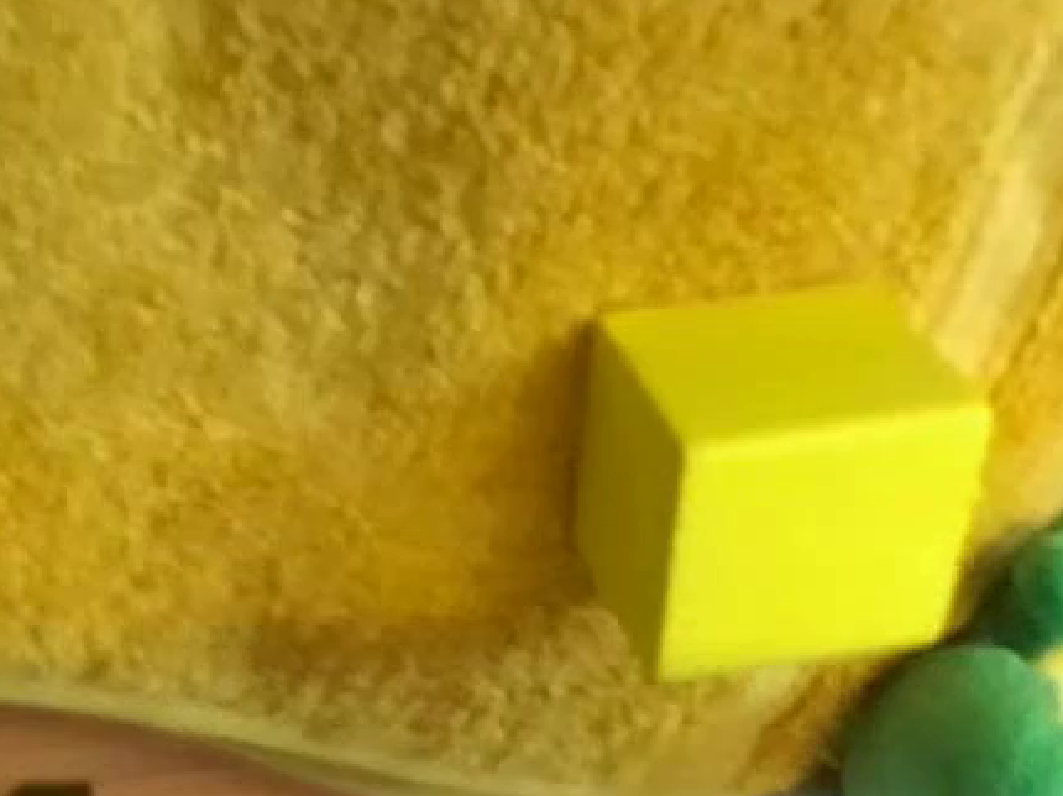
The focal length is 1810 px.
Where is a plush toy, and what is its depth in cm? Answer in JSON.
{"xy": [987, 740], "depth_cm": 21.7}
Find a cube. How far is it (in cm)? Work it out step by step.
Pixel: (779, 463)
Opposite edges: (577, 504), (982, 455)
Apparent span = √((982 − 577)² + (504 − 455)²) = 408 px
True span ≈ 4.0 cm
Depth = focal length × true span / apparent span = 1810 × 4.0 / 408 = 17.7 cm
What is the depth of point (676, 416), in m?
0.17
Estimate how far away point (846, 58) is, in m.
0.18
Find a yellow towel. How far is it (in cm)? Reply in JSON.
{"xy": [196, 85], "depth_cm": 16.6}
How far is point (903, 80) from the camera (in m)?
0.18
